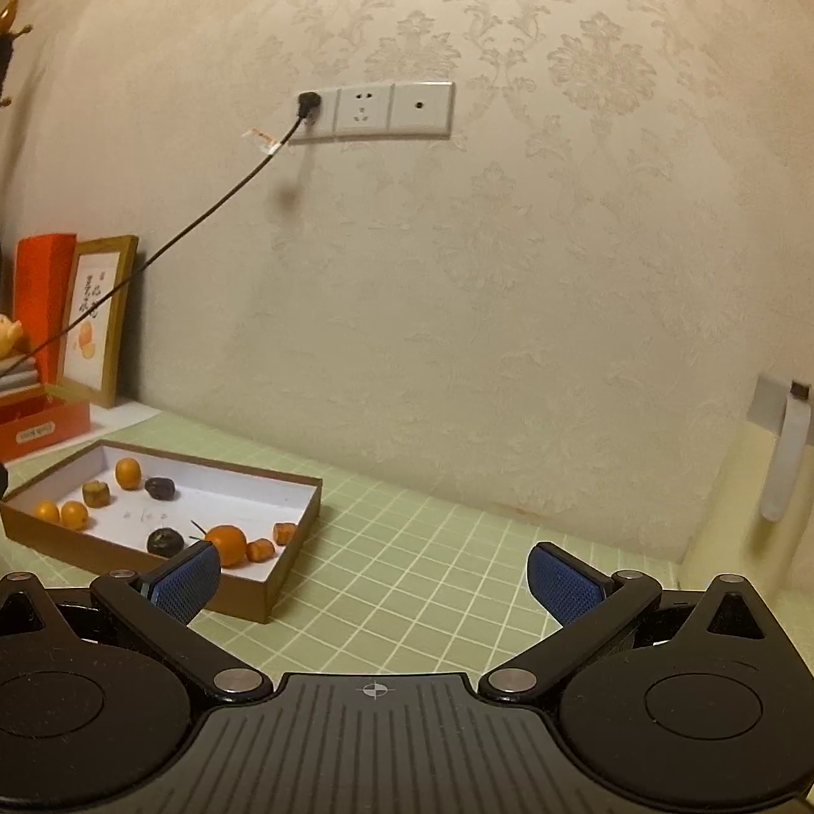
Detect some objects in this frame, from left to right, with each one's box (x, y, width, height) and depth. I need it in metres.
- tall red box: [13, 234, 64, 150]; 0.835 m
- orange fruit: [33, 501, 28, 23]; 0.416 m
- framed picture: [56, 235, 82, 173]; 0.846 m
- orange fruit: [61, 500, 28, 31]; 0.431 m
- brown cube: [81, 480, 30, 28]; 0.483 m
- orange fruit: [115, 458, 27, 32]; 0.533 m
- dark round fruit: [145, 477, 30, 24]; 0.527 m
- dark round fruit: [147, 528, 37, 30]; 0.421 m
- orange fruit: [204, 525, 43, 43]; 0.426 m
- orange fruit: [247, 538, 29, 25]; 0.449 m
- black power plug: [297, 91, 25, 29]; 0.560 m

